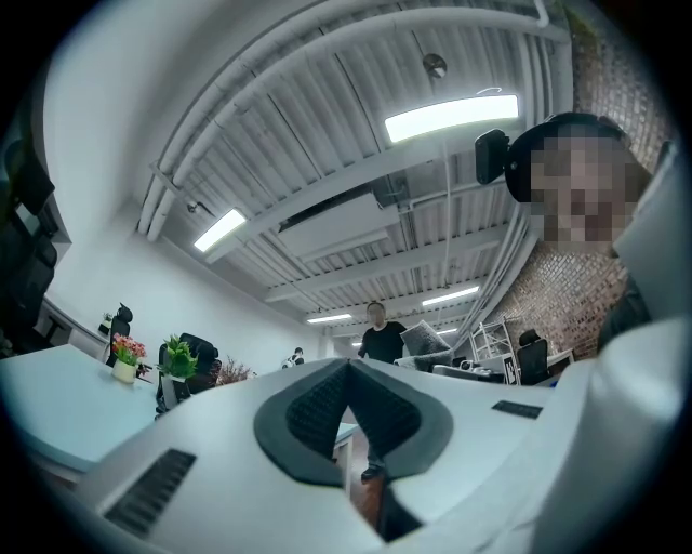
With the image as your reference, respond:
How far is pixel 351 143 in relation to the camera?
181.8cm

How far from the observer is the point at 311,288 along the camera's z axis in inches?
165.00

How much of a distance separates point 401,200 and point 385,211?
20.37 inches

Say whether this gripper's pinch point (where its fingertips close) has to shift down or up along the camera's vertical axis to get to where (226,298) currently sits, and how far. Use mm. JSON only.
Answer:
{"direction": "down", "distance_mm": 524}

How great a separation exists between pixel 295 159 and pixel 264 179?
61.2 cm

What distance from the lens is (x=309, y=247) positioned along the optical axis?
2.83 meters

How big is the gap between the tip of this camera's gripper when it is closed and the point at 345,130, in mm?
2470

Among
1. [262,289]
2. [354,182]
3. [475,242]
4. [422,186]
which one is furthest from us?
[262,289]

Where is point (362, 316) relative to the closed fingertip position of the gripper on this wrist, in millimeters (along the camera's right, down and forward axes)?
(671, 1441, 5735)

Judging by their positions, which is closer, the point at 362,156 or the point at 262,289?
the point at 362,156

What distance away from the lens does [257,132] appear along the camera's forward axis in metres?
1.61

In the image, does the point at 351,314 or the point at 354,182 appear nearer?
the point at 354,182

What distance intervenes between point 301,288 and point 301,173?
9.658ft

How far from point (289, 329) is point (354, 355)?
2.97m

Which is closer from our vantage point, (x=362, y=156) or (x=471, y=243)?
(x=362, y=156)

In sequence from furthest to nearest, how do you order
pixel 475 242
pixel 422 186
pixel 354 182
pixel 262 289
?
1. pixel 262 289
2. pixel 475 242
3. pixel 422 186
4. pixel 354 182

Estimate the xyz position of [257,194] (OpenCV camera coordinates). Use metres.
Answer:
(-1.450, -1.373, 2.396)

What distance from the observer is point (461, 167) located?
1.92 m

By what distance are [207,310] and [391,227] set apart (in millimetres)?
4469

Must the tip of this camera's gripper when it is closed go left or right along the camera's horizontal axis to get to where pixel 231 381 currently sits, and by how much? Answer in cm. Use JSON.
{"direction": "left", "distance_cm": 76.3}

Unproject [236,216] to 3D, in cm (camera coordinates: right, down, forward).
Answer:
(-143.7, -78.5, 187.8)

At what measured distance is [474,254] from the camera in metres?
3.50

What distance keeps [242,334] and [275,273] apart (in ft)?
6.26

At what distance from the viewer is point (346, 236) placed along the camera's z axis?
2619 millimetres

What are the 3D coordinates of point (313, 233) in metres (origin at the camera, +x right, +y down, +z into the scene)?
(-0.501, -0.686, 2.553)

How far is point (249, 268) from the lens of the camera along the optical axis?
4.11 metres

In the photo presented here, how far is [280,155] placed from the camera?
1911 millimetres
